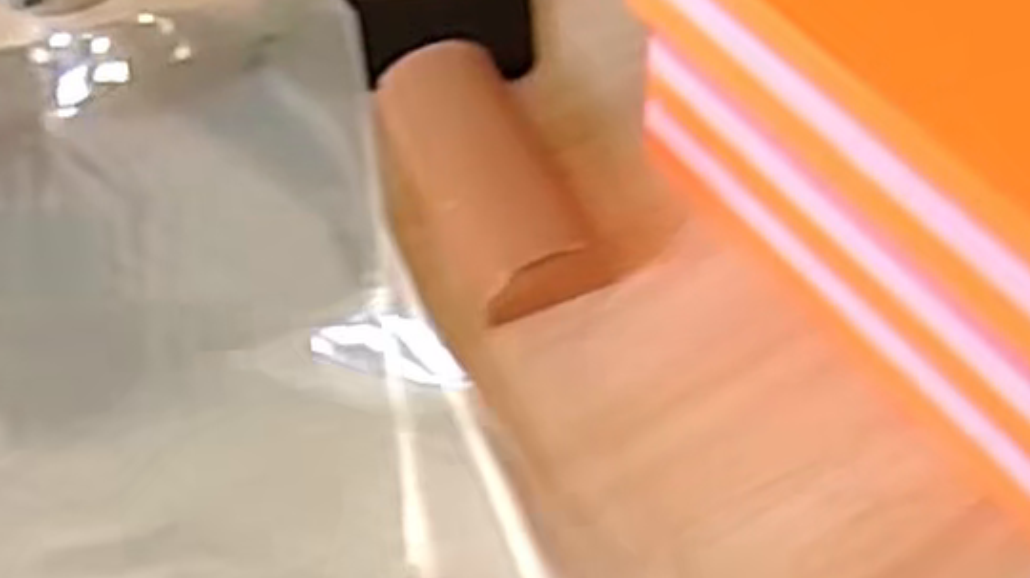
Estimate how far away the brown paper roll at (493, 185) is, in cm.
67.4
